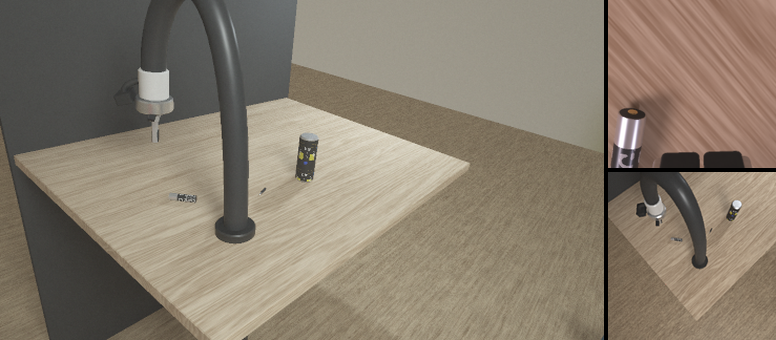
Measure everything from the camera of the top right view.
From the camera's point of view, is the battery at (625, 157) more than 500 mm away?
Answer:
No
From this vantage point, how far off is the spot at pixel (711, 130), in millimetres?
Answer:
251 mm
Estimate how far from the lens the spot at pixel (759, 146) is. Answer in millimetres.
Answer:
254 mm
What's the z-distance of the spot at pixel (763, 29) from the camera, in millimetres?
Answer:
231 mm
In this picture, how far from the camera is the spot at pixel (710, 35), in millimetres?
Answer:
232 mm
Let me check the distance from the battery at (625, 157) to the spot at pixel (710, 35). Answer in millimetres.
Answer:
94 mm
